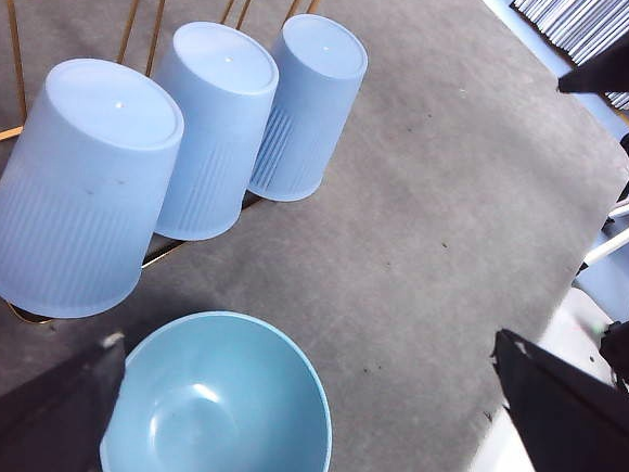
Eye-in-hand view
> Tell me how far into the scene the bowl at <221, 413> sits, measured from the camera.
29.8 centimeters.
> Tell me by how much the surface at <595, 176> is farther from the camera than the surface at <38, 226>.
50.0 centimeters.
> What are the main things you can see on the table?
Upside-down cups, a wire rack, a bowl
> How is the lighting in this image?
Bright, with some glare at lower right
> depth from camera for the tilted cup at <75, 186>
20.5 centimeters.
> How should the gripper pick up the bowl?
Pinch its rim, one finger inside
